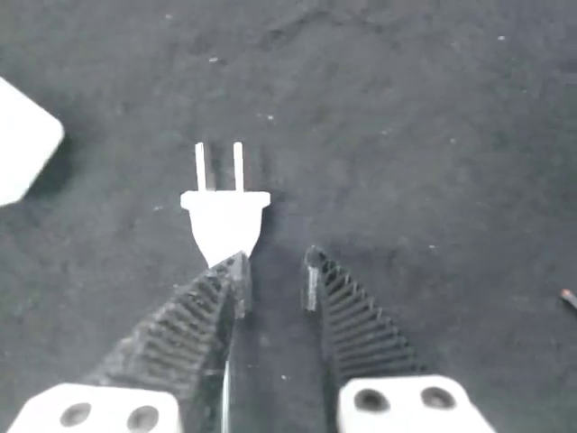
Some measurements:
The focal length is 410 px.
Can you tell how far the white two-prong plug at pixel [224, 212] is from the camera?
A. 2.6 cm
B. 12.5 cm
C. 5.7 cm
B.
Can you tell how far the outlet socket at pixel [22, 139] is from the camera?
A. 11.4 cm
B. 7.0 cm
A.
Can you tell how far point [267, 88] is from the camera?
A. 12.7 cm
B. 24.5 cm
A.
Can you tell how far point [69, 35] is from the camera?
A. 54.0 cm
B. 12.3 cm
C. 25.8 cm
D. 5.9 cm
B.
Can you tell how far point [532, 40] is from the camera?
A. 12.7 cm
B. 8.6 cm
A.
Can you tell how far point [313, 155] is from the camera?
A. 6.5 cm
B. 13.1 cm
B.
